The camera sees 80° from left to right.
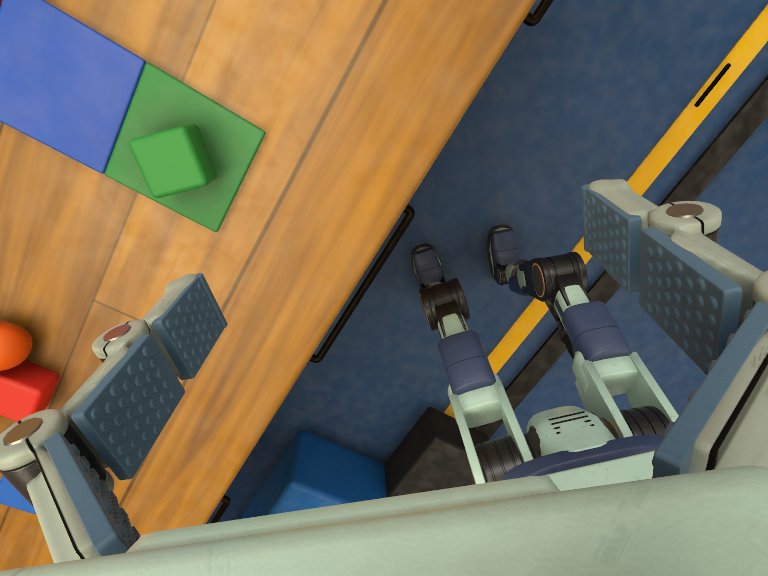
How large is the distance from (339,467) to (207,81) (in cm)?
146.6

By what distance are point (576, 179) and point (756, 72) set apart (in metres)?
0.558

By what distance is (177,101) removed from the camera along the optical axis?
0.472 metres

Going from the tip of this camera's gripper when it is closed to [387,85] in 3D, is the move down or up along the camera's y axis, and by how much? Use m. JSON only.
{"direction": "up", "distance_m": 0.202}

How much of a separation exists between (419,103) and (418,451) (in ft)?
4.487

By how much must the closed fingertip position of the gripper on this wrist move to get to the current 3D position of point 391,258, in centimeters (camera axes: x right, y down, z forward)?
(2.2, -8.4, 130.7)

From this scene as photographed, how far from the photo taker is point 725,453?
0.066 metres

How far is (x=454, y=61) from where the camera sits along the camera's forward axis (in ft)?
1.564

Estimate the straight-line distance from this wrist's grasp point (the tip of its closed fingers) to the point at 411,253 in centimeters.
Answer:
129.5

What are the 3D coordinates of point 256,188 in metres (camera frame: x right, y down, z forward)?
(-0.143, -0.112, 0.518)

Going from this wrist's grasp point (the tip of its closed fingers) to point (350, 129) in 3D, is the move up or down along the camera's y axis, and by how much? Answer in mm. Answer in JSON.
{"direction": "up", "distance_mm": 161}

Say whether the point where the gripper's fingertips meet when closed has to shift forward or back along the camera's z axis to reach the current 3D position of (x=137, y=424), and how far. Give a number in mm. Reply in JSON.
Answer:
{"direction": "back", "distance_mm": 45}

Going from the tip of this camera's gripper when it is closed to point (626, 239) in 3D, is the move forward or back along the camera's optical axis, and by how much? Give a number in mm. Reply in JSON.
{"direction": "back", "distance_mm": 41}

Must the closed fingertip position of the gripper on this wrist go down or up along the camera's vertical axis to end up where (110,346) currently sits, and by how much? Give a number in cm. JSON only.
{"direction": "down", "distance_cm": 2.7}

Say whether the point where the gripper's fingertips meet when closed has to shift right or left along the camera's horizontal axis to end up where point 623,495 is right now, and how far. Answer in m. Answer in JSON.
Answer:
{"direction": "right", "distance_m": 0.020}

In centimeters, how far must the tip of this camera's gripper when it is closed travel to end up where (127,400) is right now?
9.4

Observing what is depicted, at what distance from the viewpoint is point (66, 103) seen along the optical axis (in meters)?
0.467

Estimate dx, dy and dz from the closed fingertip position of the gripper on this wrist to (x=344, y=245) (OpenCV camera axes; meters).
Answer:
(-0.049, -0.041, 0.380)

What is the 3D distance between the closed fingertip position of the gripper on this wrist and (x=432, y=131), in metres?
0.374

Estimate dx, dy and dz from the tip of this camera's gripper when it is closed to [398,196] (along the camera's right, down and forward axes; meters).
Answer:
(0.015, -0.095, 0.360)
